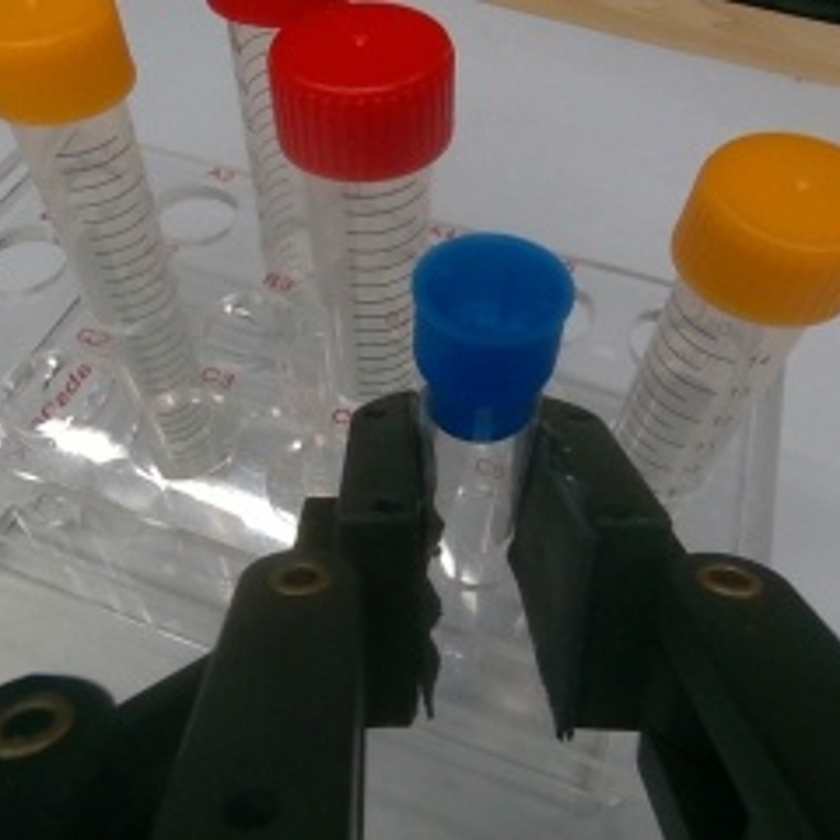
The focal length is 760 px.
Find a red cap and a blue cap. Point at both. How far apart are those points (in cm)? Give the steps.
Red cap: pixel (362, 61), depth ≈ 8.0 cm
Blue cap: pixel (491, 285), depth ≈ 6.7 cm
Offset across the image ≈ 2.9 cm
Depth offset = 8.0 - 6.7 = 1.3 cm
Total distance = √(offset across the image² + depth offset²) = √(2.9² + 1.3²) = 3.2 cm
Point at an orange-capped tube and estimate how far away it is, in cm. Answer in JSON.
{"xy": [789, 218], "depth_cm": 7.8}
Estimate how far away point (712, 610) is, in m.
0.07
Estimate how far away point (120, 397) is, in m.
0.13
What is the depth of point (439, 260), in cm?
6.7
